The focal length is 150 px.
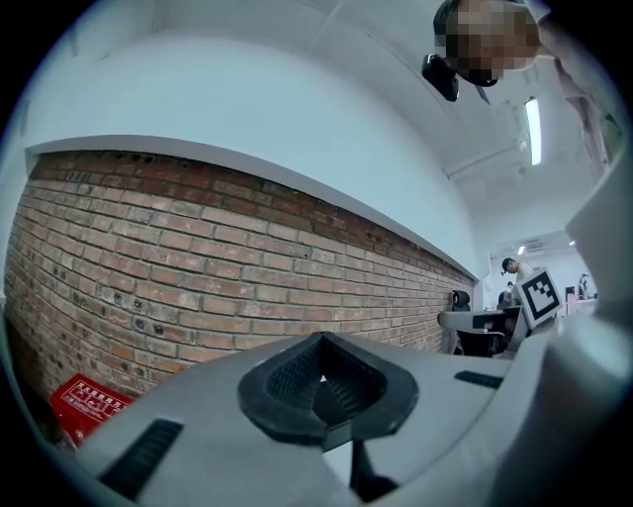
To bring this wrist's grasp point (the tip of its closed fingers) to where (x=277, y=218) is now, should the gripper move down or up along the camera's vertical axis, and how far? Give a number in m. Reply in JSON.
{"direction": "up", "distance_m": 0.193}

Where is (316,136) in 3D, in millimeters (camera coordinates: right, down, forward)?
(-9, -492, 522)

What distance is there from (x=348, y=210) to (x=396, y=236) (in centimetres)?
43.1

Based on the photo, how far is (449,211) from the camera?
1.28m

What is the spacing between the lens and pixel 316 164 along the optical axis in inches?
19.59

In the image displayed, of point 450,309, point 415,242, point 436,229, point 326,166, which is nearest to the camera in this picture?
point 326,166

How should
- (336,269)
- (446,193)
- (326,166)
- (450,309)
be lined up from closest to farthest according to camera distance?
(326,166), (336,269), (450,309), (446,193)

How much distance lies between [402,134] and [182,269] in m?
1.78

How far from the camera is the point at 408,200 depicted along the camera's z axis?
31.27 inches

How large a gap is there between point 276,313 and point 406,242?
91.5cm

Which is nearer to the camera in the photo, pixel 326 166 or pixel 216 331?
pixel 216 331

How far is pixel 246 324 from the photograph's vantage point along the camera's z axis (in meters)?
0.44

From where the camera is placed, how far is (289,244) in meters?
0.56

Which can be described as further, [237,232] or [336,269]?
[336,269]

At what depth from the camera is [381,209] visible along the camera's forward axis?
63.3 centimetres

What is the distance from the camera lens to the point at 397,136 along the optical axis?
95.6 cm

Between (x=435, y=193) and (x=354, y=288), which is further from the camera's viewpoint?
(x=435, y=193)

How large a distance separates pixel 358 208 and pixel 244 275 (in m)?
0.53

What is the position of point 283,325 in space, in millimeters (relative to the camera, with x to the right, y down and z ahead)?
(-124, 251, 495)

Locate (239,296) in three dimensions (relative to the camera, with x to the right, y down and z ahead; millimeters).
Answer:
(-256, 136, 445)

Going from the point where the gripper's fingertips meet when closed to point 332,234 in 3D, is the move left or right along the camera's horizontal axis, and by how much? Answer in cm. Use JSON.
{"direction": "right", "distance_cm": 5.7}

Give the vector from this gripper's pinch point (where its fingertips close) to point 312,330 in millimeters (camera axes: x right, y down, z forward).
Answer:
(-32, 238, 430)

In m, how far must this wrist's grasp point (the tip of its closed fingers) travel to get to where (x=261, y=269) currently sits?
0.43

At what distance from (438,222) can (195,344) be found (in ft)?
5.32

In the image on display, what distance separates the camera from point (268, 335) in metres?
0.47

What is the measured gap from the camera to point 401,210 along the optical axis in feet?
2.37

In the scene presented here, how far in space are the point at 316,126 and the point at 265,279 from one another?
67.7cm
